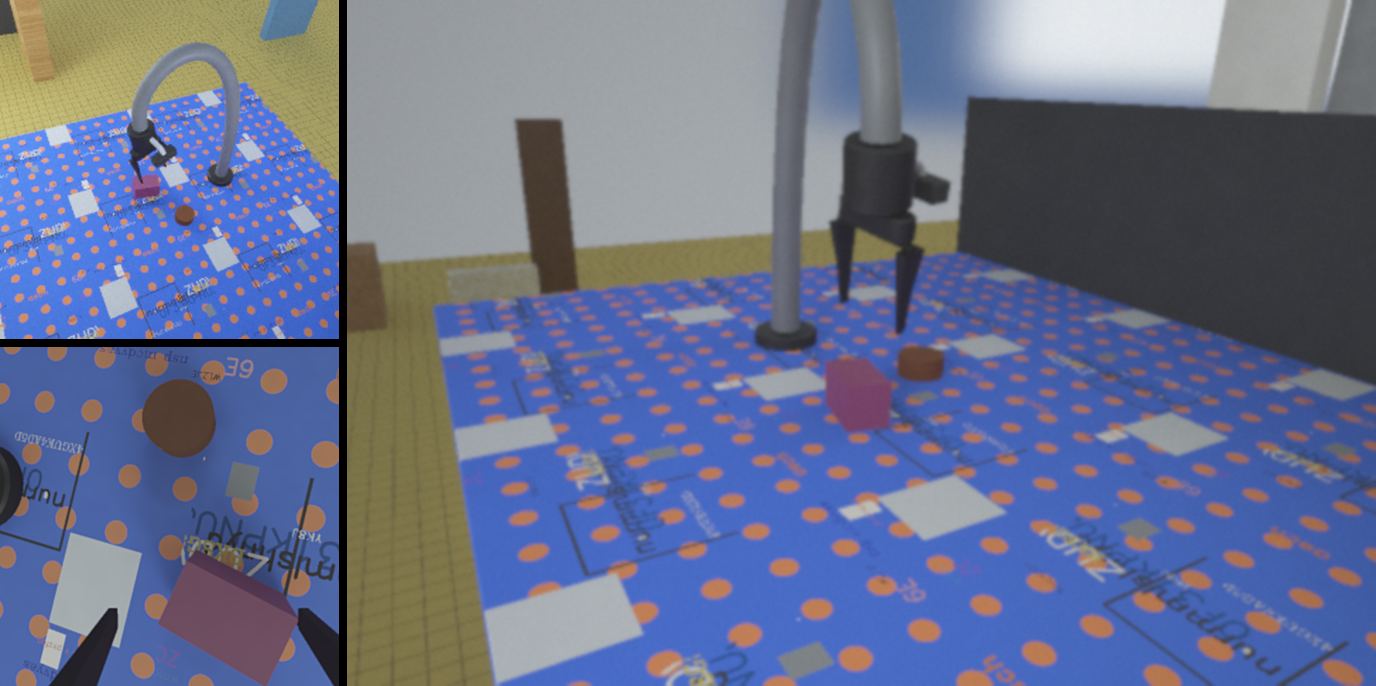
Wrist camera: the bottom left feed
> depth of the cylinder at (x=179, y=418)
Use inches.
Around 8.3 in.
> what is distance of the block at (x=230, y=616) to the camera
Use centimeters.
About 18.4 cm from the camera.
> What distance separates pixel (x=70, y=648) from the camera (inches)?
Close to 10.7 in.
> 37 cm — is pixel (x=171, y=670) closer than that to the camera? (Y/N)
Y
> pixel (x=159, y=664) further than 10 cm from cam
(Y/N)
Y
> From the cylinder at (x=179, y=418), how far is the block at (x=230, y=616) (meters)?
I get 0.152 m.
